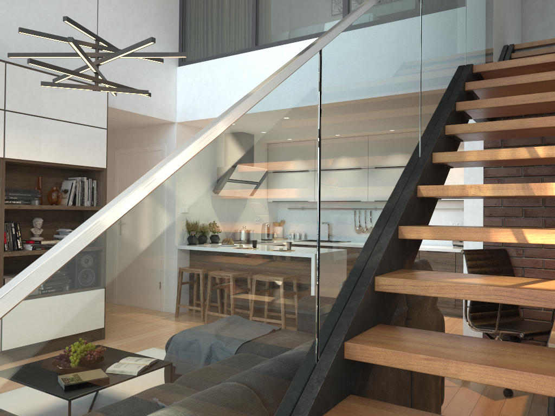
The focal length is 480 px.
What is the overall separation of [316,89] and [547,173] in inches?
126

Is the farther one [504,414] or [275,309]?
[504,414]

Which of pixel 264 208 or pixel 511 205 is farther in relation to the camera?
pixel 511 205

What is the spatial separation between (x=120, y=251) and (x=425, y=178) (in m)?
1.72

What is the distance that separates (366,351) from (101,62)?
7.51ft

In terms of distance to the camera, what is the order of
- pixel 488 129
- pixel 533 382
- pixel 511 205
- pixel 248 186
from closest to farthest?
1. pixel 248 186
2. pixel 533 382
3. pixel 488 129
4. pixel 511 205

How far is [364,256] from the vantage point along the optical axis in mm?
1725

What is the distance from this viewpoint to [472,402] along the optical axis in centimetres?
324

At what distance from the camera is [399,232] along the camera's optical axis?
74.8 inches

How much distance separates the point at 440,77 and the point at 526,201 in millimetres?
1848

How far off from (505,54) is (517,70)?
2092 millimetres

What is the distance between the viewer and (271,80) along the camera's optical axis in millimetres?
1193

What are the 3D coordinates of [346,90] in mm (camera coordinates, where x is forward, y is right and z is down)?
(1590, 229, -390)

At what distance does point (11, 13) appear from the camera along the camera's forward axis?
14.1 feet

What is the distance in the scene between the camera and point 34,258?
176 inches

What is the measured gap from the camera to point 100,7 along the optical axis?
201 inches

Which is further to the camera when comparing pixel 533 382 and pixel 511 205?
pixel 511 205

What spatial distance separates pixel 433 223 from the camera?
669 cm

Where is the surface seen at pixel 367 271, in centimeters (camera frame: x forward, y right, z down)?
(170, 32, 23)

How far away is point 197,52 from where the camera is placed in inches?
234

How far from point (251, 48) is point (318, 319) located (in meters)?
4.60

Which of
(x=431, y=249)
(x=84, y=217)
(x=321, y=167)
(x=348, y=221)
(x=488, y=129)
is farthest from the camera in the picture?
(x=431, y=249)

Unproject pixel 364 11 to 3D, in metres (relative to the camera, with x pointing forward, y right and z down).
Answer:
(1.70, 0.31, -0.70)
